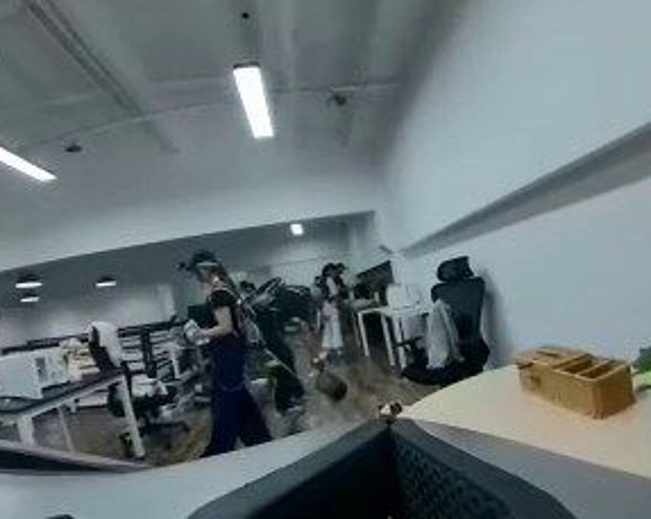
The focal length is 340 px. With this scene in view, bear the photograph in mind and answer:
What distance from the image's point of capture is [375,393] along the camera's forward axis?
130.61 inches

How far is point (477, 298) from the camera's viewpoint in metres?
2.299

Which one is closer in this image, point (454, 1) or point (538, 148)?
point (538, 148)

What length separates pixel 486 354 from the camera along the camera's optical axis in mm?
2176

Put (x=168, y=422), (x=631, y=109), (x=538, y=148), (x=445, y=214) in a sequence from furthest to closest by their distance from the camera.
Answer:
(x=168, y=422)
(x=445, y=214)
(x=538, y=148)
(x=631, y=109)

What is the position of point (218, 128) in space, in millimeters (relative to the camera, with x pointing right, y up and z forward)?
(-1412, 1666, 4306)

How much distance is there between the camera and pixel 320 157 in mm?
4427

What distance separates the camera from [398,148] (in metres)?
3.544

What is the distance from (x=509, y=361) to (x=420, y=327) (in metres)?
1.710

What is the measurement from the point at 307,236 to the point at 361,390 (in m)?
2.516

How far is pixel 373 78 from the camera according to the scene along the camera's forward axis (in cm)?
307.8

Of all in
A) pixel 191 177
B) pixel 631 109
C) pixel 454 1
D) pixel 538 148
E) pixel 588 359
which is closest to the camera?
pixel 588 359

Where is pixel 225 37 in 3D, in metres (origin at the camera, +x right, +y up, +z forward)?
(-0.943, 1.908, 2.716)

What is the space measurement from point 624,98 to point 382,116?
3.190 m

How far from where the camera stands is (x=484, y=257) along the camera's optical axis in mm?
2395

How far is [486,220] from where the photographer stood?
2.300m

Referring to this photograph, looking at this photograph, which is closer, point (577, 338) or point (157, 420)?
point (577, 338)

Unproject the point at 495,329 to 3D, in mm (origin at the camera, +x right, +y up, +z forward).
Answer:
(1269, -551, 2364)

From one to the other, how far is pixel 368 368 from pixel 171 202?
3.258 metres

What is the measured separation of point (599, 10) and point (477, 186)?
1338 millimetres

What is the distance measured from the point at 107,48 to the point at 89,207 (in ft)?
7.714

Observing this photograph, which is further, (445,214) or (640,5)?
(445,214)

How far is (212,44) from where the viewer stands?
2.780 meters
